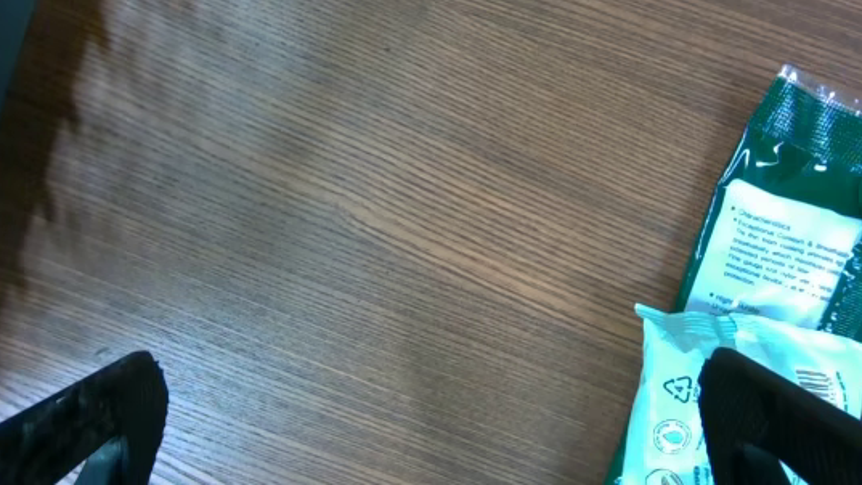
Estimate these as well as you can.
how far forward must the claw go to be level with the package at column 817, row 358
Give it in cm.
~7.0 centimetres
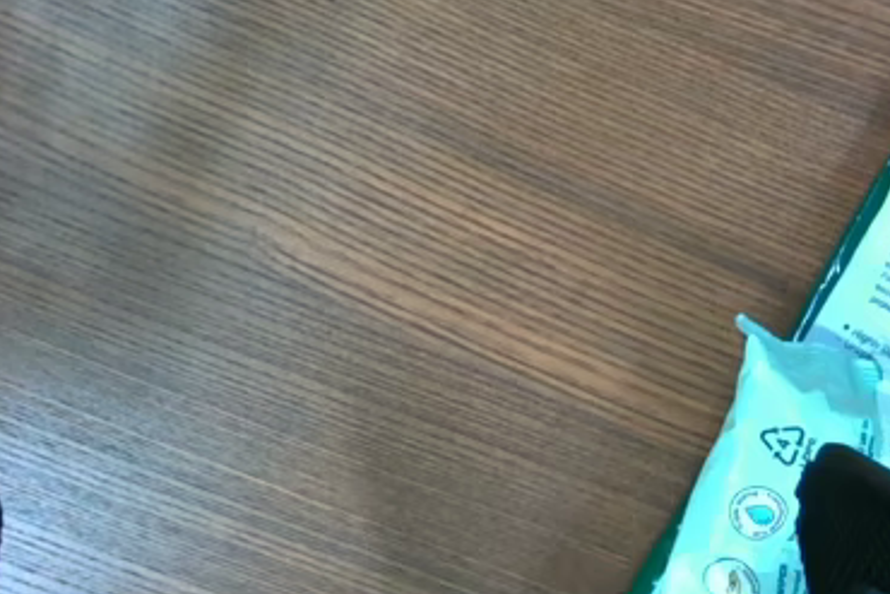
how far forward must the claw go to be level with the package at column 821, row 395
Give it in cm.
~7.4 centimetres
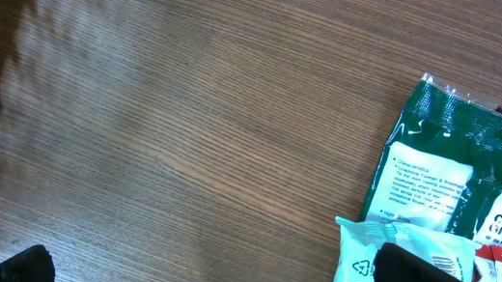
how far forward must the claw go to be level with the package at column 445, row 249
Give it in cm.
~7.0 centimetres
